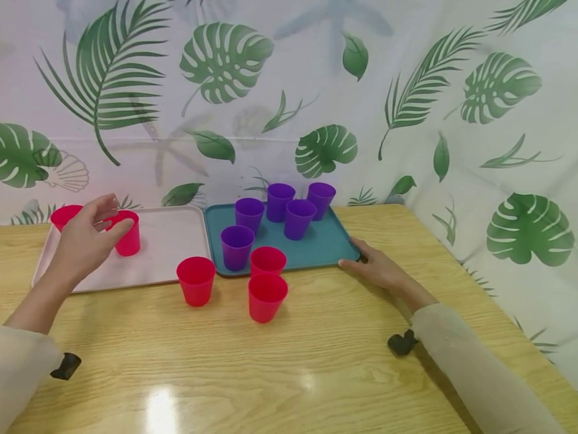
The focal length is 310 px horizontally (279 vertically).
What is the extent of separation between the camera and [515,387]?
0.413m

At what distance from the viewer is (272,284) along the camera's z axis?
479 mm

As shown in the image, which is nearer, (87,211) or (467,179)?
(87,211)

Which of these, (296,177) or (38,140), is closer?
(38,140)

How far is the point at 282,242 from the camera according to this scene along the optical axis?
0.681 metres

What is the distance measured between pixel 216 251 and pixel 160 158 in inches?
8.99

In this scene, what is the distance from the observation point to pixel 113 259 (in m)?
0.556

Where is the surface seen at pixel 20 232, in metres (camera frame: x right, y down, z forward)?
(-0.537, 0.036, 0.566)

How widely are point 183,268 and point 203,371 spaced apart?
0.167 metres

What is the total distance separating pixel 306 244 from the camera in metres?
0.688

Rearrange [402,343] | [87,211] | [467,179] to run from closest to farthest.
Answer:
[87,211] < [402,343] < [467,179]

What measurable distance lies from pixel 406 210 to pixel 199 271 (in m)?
0.583

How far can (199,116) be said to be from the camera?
0.543 metres

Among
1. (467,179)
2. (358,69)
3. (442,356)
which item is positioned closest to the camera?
(442,356)

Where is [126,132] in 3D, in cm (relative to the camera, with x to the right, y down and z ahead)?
(-29.0, -16.8, 52.5)

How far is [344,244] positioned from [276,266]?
0.805 ft

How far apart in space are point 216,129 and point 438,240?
1.840 ft

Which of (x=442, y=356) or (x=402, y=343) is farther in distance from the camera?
(x=402, y=343)

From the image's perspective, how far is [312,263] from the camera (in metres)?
0.656

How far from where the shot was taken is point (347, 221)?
76.2 centimetres

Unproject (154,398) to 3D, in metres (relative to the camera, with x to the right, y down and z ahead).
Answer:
(-0.179, 0.268, 0.396)

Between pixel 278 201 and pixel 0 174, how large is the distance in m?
0.521

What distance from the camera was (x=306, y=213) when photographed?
649mm
